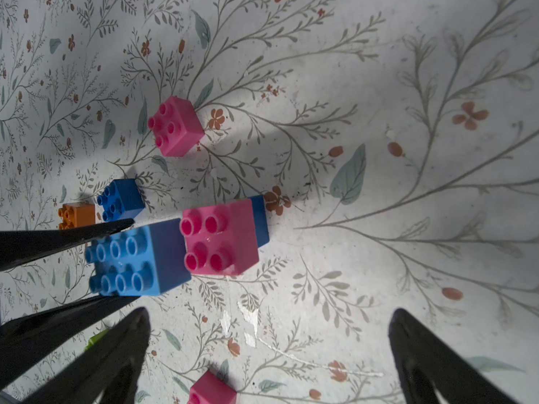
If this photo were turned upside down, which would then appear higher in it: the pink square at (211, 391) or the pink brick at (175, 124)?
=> The pink square.
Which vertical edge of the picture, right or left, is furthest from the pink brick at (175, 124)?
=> Right.
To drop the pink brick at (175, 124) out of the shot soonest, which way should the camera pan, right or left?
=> Right.
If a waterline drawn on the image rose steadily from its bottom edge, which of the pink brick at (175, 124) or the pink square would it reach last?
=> The pink brick.
